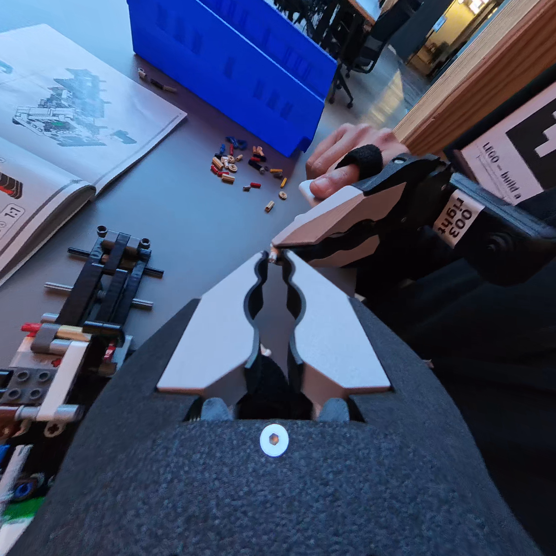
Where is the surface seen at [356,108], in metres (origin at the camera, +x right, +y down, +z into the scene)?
(1.002, -2.181, 2.996)

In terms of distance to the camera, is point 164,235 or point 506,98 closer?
point 164,235

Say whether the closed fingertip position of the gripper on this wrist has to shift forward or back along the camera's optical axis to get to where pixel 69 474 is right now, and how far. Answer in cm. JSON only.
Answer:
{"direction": "back", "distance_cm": 10.5}

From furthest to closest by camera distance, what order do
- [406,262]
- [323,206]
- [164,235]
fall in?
[406,262]
[164,235]
[323,206]

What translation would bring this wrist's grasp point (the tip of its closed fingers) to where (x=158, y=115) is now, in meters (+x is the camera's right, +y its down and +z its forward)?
(-0.154, -0.194, 0.147)

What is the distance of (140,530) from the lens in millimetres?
38

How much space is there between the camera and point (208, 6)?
1.346 ft

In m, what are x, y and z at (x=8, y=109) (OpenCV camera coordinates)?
(-0.246, -0.154, 0.213)

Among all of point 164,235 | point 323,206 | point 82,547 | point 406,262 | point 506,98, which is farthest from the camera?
point 506,98

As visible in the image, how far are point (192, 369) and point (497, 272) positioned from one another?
0.207 meters

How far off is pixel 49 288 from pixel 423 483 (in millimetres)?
239

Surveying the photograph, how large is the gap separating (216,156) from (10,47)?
22.2 cm

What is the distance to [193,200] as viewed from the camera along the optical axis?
0.893 feet

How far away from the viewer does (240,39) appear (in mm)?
289

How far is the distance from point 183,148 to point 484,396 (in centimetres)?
42.3

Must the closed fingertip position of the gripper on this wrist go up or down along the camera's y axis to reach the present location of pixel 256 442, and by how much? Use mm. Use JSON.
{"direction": "down", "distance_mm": 49}

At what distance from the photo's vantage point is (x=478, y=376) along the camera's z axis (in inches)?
8.72

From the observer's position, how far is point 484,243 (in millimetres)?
171

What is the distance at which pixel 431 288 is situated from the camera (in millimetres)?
319

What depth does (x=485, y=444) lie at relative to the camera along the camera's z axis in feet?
0.643

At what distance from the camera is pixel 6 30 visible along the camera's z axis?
252 millimetres

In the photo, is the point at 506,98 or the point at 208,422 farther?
the point at 506,98

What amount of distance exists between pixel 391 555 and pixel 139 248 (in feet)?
0.745

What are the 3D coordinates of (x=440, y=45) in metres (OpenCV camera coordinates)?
(3.421, -4.875, 4.899)

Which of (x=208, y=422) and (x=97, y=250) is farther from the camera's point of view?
(x=97, y=250)

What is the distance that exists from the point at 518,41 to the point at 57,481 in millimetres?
848

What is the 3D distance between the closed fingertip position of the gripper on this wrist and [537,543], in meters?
0.263
